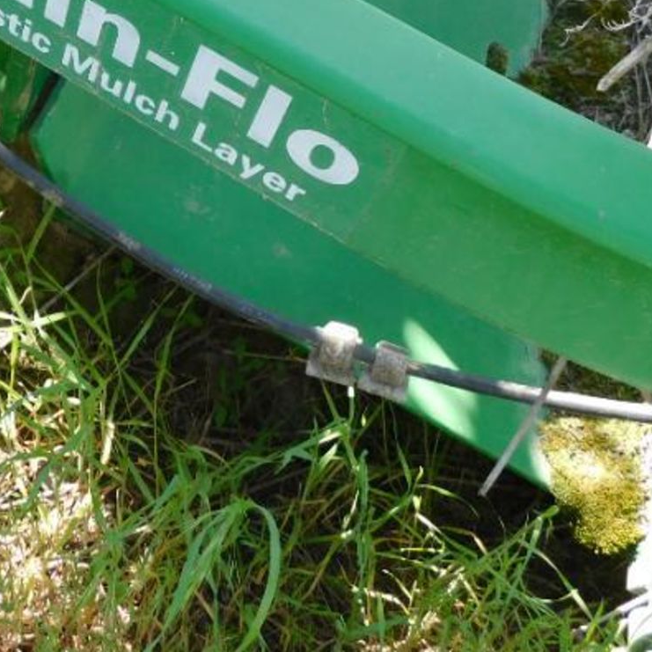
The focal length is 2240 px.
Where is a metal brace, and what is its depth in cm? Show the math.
Location: (346, 360)
Edges: (314, 347), (406, 382)
Apparent span = sqrt((406 - 314)^2 + (382 - 347)^2) = 98 px
Actual span: about 5.7 cm
Depth = focal length * actual span / apparent span = 2240 * 5.7 / 98 = 130.3 cm
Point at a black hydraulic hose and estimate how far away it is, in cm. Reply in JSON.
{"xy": [83, 211], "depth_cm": 138.6}
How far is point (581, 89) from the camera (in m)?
1.730
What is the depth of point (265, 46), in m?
1.097
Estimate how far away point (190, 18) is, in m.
1.107
